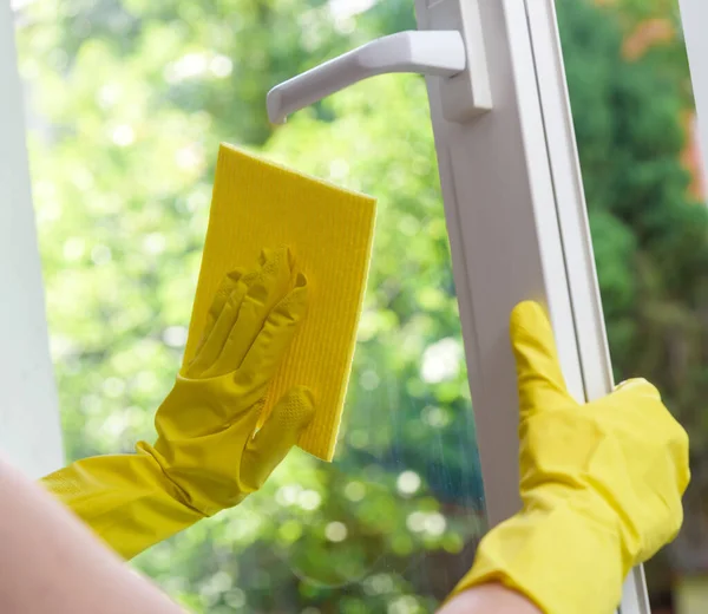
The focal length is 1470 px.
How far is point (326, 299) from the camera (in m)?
0.954
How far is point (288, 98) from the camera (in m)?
0.951
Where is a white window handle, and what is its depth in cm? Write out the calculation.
Position in the image: (368, 66)
Endpoints: (269, 99), (460, 40)
Size in pixels = sqrt((460 - 269)^2 + (99 - 40)^2) = 200 px
True size: about 12.3 cm
Distance = focal length * true size / size in pixels = 1470 * 12.3 / 200 = 90.4 cm
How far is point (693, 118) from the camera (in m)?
0.859
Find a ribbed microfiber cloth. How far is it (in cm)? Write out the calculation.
Position in the image: (316, 253)
Endpoints: (260, 158), (330, 458)
Size in pixels = sqrt((330 - 260)^2 + (458 - 158)^2) = 308 px
True size: about 20.2 cm
Distance = focal length * true size / size in pixels = 1470 * 20.2 / 308 = 96.4 cm
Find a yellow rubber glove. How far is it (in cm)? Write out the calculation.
Position in the image: (203, 422)
Endpoints: (111, 544), (305, 280)
Size in pixels = sqrt((305 - 111)^2 + (544 - 280)^2) = 328 px
True size: about 22.7 cm
Distance = focal length * true size / size in pixels = 1470 * 22.7 / 328 = 101.7 cm
